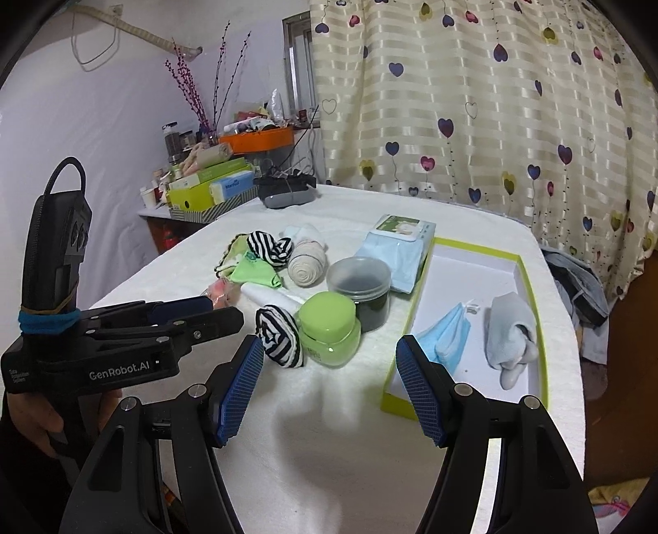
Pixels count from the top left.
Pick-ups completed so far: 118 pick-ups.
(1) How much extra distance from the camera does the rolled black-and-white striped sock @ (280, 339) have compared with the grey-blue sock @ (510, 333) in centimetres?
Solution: About 6.0 centimeters.
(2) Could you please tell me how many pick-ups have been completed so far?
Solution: So far, 118 pick-ups have been completed.
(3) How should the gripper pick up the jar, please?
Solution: Gently, around its sides, keeping it upright.
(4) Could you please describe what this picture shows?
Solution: A black gripper reaches towards a white-covered table holding rolled fabric items, two small containers, a packet and a shallow tray, with a heart-patterned curtain behind.
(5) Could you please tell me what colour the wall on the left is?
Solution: The wall on the left is white.
